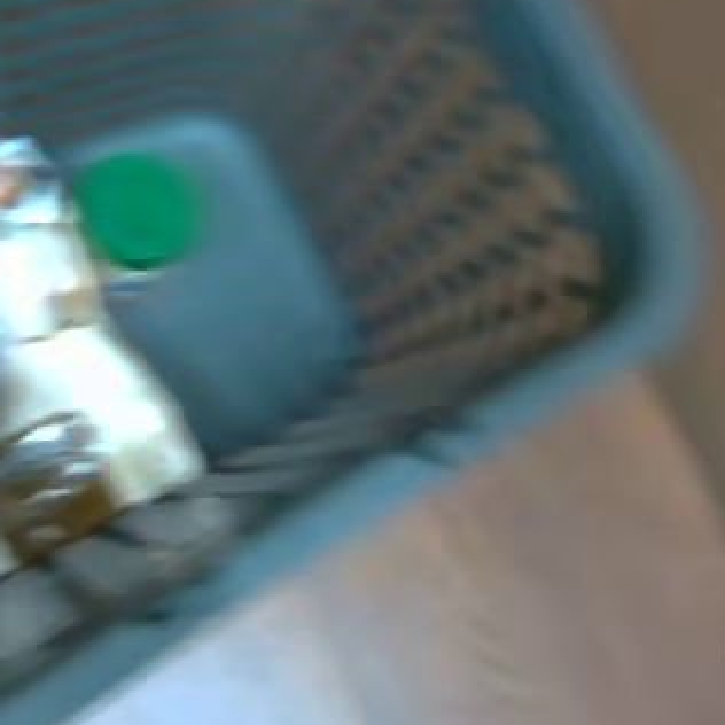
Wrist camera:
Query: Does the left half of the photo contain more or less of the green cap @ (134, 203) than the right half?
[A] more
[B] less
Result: [A]
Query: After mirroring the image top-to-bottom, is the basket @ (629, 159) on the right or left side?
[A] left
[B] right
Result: [B]
